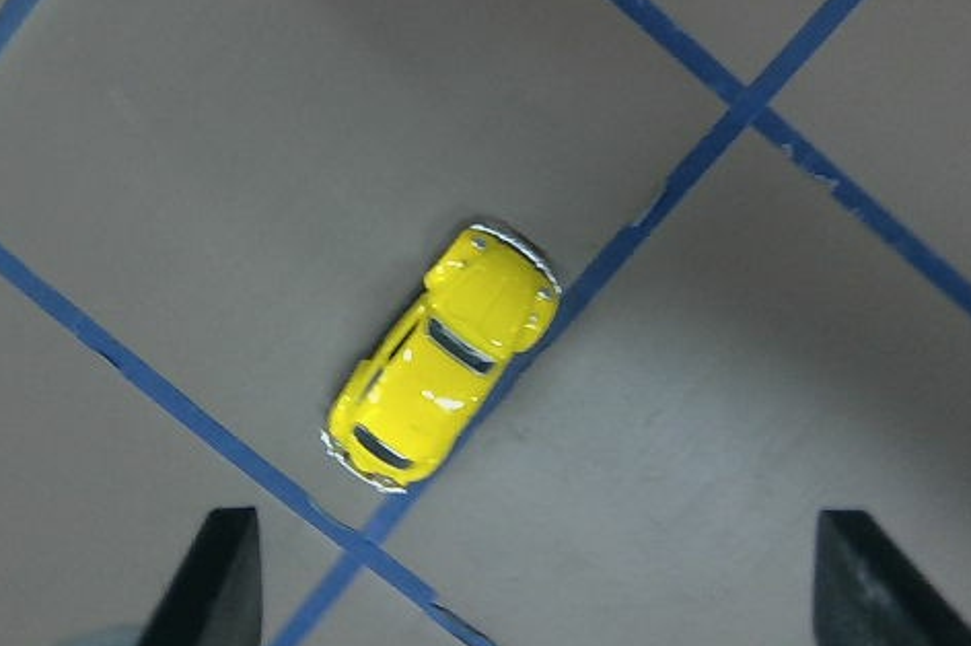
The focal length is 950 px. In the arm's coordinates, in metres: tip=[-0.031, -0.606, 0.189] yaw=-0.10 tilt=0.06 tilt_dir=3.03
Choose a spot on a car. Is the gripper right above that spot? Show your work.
Car: pixel (490, 293)
Spot straight below the gripper: (525, 289)
Error right in the picture ≈ -0.013 m
Error up in the picture ≈ -0.001 m
Picture right, in the arm's axes = (cos(yaw), sin(yaw)) = (cos(-0.10), sin(-0.10)) = (0.995, -0.100)
Picture up, in the arm's axes = (-sin(yaw), cos(yaw)) = (0.100, 0.995)
Move = error right × picture right + error up × picture up = -0.013 × (0.995, -0.100) + (-0.001) × (0.100, 0.995) = (-0.013, 0.000) m
Target = tip + move = (-0.031, -0.606) + (-0.013, 0.000) = (-0.044, -0.606) m
Length of the move = √((-0.013)² + 0.000²) = 0.013 m
Lined up (within 0.02 m)? 0.013 < 0.02, so yes
